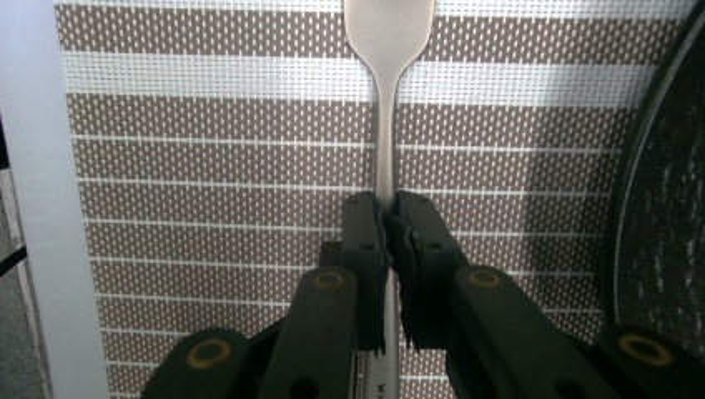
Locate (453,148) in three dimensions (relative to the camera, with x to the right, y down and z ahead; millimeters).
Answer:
(29, -15, 105)

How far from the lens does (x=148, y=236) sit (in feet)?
0.372

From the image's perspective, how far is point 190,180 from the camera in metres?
0.108

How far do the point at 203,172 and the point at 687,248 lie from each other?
0.456ft

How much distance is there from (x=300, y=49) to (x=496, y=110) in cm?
5.7

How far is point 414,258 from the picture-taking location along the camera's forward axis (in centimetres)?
7.7

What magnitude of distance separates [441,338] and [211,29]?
9.7 cm

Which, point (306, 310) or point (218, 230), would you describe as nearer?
point (306, 310)

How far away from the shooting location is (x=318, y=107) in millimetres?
102

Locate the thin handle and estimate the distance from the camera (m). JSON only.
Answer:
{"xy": [386, 125], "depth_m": 0.101}

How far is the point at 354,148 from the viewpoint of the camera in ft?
0.344

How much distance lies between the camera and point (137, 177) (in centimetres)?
10.8

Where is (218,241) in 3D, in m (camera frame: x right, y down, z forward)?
(-0.042, 0.013, 0.114)

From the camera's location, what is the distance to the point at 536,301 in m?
0.118

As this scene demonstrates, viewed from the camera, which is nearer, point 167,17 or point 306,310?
point 306,310

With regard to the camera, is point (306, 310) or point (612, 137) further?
point (612, 137)

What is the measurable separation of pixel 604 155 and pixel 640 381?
0.075 m

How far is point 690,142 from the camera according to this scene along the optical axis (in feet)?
0.297
